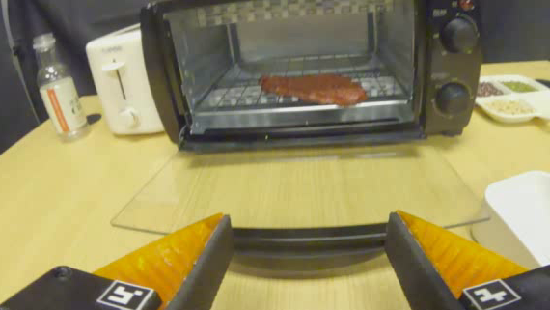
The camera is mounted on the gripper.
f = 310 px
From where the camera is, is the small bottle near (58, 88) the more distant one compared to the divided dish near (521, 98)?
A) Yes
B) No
A
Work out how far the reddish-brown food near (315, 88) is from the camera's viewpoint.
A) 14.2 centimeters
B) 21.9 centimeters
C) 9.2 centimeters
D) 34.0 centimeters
D
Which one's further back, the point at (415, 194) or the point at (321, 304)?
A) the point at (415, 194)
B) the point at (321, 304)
A
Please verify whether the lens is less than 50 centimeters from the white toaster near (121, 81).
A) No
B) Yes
B
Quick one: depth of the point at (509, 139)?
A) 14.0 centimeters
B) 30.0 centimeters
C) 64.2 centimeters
B
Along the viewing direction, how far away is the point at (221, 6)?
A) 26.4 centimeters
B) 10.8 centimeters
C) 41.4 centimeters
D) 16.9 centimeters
A
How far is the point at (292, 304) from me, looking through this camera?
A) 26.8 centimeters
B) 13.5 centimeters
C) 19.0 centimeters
C
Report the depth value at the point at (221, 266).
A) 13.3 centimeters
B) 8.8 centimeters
A
